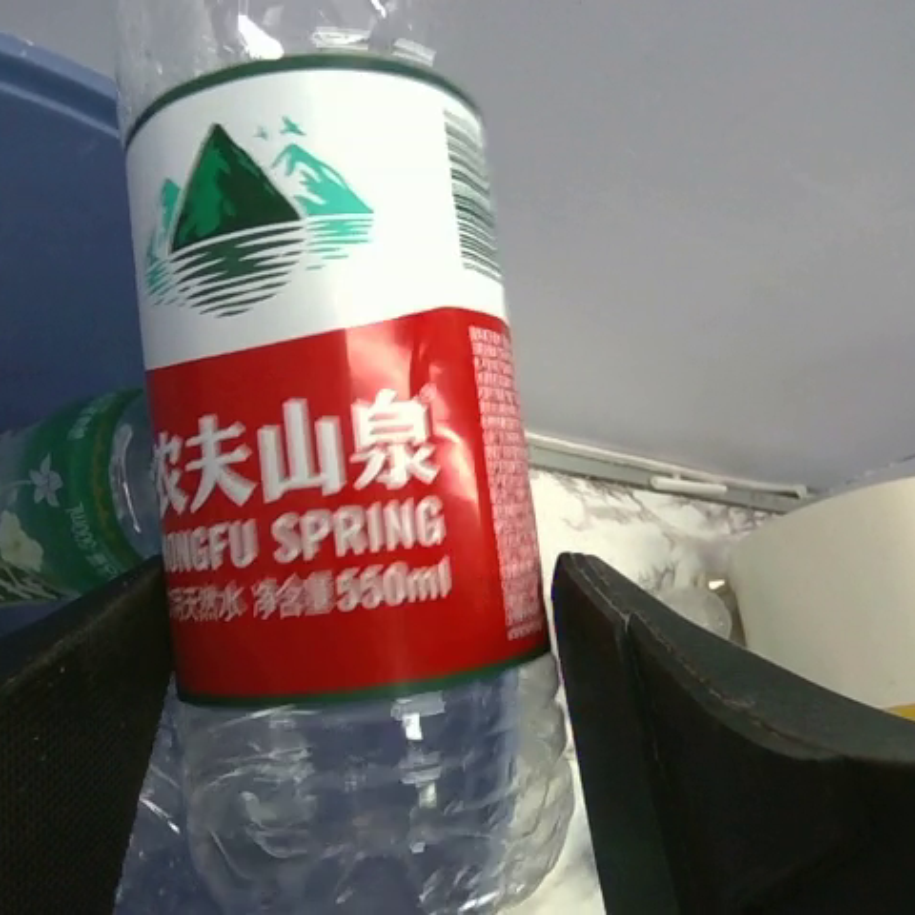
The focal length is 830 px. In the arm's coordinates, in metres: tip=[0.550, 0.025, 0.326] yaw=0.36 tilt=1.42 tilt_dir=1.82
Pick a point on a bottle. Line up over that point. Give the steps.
Bottle: pixel (372, 729)
Spot straight below the gripper: (365, 570)
Offset right in the picture ≈ -0.014 m
Offset up in the picture ≈ -0.033 m
Picture right, in the arm's axes = (cos(yaw), sin(yaw)) = (cos(0.36), sin(0.36)) = (0.936, 0.352)
Picture up, in the arm's axes = (-sin(yaw), cos(yaw)) = (-0.352, 0.936)
Move = offset right × picture right + offset up × picture up = -0.014 × (0.936, 0.352) + (-0.033) × (-0.352, 0.936) = (-0.001, -0.036) m
Goal = tip + move = (0.550, 0.025) + (-0.001, -0.036) = (0.549, -0.011) m
Length of the move = √((-0.001)² + (-0.036)²) = 0.036 m
Lined up already (within 0.02 m)? 0.036 ≥ 0.02, so no
